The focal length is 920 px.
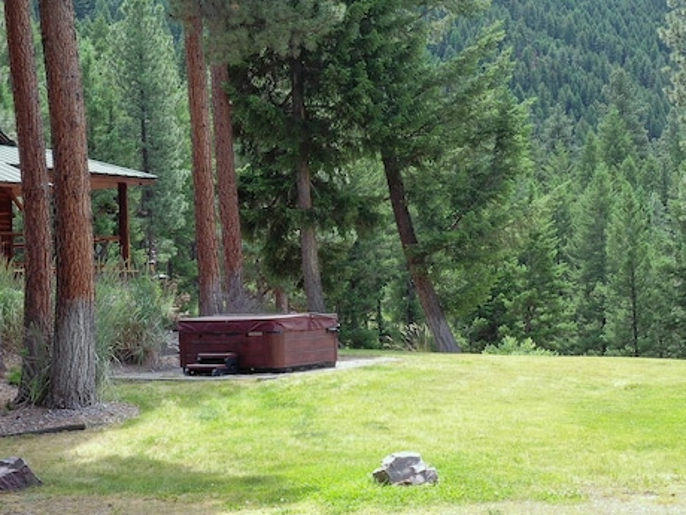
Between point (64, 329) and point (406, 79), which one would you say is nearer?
point (64, 329)

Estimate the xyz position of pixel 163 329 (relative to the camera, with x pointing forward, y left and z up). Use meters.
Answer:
(14.81, 2.85, -1.14)

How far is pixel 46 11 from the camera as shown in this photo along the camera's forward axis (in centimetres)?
1007

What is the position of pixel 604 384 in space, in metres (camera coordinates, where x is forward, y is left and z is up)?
(11.74, -3.35, -1.62)

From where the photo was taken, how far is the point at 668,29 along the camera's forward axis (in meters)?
30.8

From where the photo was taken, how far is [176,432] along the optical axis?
8.91m

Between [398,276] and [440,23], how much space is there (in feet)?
47.7

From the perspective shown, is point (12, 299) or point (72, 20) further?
point (12, 299)

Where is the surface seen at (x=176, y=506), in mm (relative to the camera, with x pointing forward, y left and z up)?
(6199, 1103, -1655)

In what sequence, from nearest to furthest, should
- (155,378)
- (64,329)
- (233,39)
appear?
(64,329), (155,378), (233,39)

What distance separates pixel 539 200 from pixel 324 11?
22.7 feet

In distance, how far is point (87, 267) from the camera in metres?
9.94

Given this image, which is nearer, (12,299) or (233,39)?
(12,299)

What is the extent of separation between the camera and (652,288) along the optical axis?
40752 millimetres

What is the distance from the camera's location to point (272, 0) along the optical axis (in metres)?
16.1

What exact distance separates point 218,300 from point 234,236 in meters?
1.32

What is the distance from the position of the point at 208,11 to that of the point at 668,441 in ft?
36.2

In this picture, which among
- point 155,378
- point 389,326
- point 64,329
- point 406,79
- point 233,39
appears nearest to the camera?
point 64,329

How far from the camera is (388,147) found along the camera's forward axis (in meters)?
18.8

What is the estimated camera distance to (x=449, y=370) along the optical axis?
1297 cm

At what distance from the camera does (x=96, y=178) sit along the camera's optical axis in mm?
20199

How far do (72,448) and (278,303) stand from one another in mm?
16879

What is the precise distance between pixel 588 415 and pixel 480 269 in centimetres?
1200
